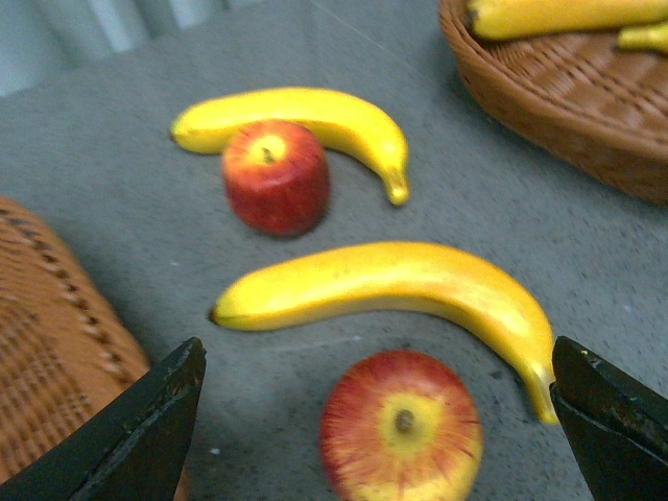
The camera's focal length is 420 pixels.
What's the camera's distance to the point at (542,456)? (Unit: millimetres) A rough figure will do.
~206 mm.
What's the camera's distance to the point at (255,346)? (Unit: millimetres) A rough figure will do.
~246 mm.
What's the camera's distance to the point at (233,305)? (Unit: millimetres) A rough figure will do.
~230 mm.
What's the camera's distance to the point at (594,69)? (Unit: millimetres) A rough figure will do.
~346 mm.
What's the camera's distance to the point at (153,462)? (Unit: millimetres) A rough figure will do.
~77 mm.
